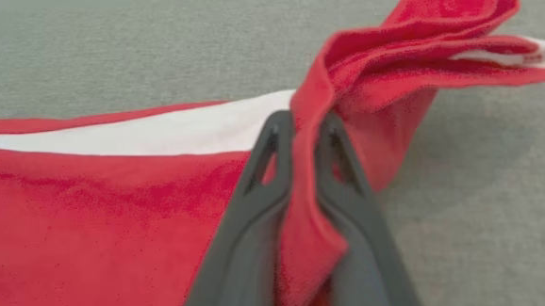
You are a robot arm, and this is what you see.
Point <203, 137> sits 193 mm from the camera.
Looking through the camera, point <59, 272> is about 175 mm away.
From the lens, point <91, 153> is about 200 mm away.
Point <65, 234> is at a depth of 184 mm.
Point <515, 167> has a depth from the camera of 169 mm.
Straight-line distance, point <91, 153> to point <65, 234>: 35 mm.
Point <140, 173> is more remote from the camera than point <291, 206> by 106 mm.
The distance of point <140, 173> from point <515, 167> is about 144 mm.
